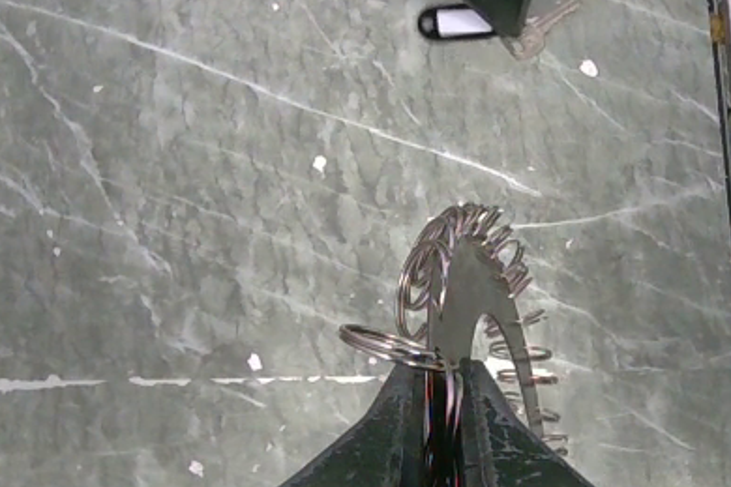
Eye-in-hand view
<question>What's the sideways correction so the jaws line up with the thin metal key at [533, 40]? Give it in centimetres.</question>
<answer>Right 4.0 cm.</answer>
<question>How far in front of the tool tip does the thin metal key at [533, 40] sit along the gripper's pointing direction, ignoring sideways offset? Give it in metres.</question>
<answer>Roughly 0.293 m.</answer>
